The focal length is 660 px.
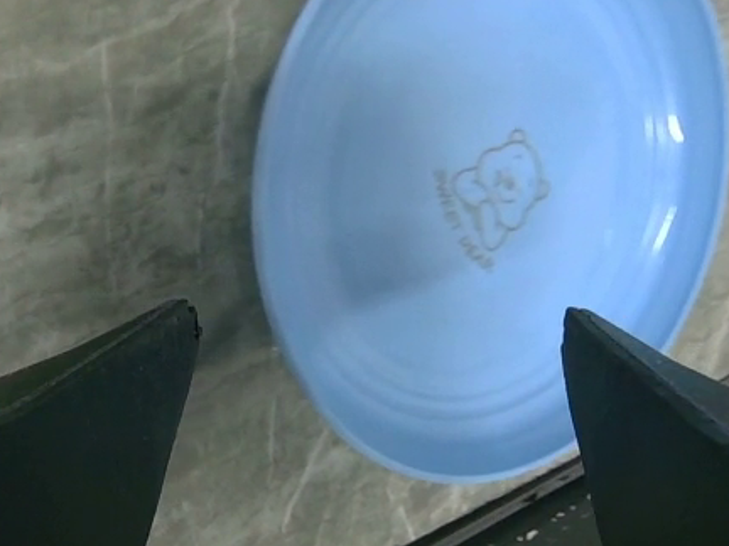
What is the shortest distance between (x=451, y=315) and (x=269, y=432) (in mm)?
72

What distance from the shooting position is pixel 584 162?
0.246 m

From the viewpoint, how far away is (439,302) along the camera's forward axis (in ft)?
0.746

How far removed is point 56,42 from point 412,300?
127mm

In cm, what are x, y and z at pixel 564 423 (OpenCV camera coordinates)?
(7.6, 5.7, 25.0)

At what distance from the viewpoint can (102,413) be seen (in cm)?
10.8

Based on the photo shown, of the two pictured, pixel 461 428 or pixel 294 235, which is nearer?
pixel 294 235

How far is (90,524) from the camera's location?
10.6 cm

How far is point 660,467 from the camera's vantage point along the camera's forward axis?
0.091 m

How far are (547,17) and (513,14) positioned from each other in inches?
0.59

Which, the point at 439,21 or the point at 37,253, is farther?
the point at 439,21

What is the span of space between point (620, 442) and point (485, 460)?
0.128m

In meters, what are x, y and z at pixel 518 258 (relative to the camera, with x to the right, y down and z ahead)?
(0.057, -0.005, 0.241)

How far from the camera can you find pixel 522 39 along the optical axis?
218 millimetres

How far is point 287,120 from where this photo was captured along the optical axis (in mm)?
174

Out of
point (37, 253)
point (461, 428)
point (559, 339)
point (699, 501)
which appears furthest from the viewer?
point (559, 339)

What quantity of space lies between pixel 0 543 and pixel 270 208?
100 millimetres

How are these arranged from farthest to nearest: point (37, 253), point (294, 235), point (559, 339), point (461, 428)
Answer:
point (559, 339), point (461, 428), point (294, 235), point (37, 253)

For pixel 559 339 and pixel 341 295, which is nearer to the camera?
pixel 341 295

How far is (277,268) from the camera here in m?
0.177

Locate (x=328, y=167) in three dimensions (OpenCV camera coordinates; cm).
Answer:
(-1.0, -3.1, 19.4)

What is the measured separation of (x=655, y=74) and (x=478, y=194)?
3.58 inches

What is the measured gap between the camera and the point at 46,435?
9.2 cm
